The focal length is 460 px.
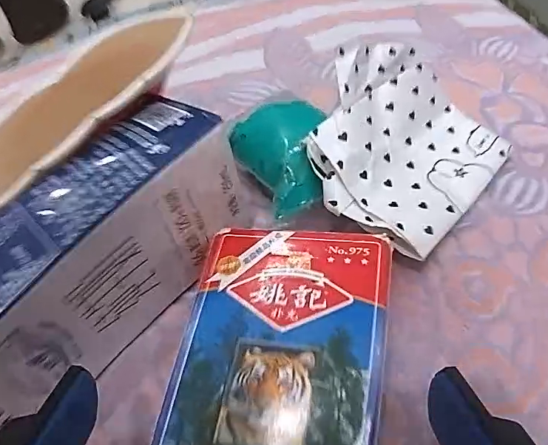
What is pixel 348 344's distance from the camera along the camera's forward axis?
12.1cm

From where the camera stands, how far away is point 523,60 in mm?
226

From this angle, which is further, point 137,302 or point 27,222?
point 137,302

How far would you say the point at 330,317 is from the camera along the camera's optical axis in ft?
0.418

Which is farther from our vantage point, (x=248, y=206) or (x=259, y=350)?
(x=248, y=206)

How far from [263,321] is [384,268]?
0.040 metres

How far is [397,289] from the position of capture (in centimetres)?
14.9

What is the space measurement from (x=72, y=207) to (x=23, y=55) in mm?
361

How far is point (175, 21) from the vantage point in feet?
0.446

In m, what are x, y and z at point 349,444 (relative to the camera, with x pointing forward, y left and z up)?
(0.104, -0.019, -0.055)

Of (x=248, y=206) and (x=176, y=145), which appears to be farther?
(x=248, y=206)

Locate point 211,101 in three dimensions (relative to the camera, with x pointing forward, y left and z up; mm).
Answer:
(241, 34, 66)

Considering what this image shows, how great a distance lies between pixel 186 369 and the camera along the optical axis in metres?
0.123

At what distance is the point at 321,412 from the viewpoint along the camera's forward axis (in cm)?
11.0

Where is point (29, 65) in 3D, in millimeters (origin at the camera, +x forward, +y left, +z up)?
(345, 214, 143)

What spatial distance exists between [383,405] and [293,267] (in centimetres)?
5.0

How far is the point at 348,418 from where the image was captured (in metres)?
0.108

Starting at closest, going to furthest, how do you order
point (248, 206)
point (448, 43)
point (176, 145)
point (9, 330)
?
point (9, 330) < point (176, 145) < point (248, 206) < point (448, 43)

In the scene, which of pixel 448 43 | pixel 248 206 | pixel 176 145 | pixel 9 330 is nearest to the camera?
pixel 9 330

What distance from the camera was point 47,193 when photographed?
0.119 metres

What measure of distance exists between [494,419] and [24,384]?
0.128 meters

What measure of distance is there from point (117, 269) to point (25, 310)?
3.1cm

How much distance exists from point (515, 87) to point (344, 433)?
7.72 inches
